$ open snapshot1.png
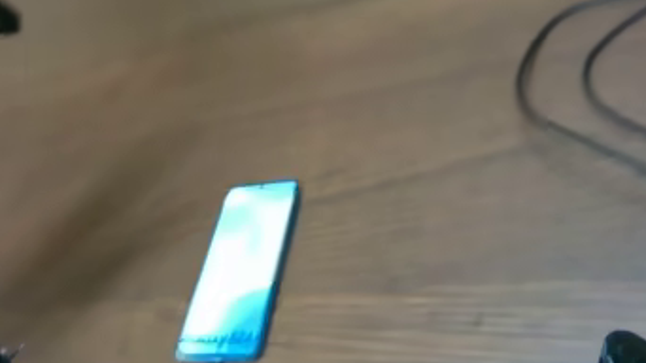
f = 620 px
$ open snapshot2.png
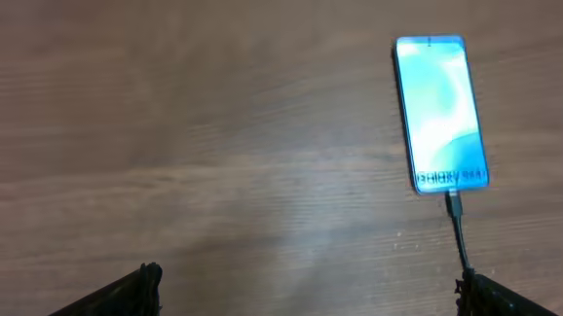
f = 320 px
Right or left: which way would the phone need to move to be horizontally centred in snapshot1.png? right
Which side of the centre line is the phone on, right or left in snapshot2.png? right
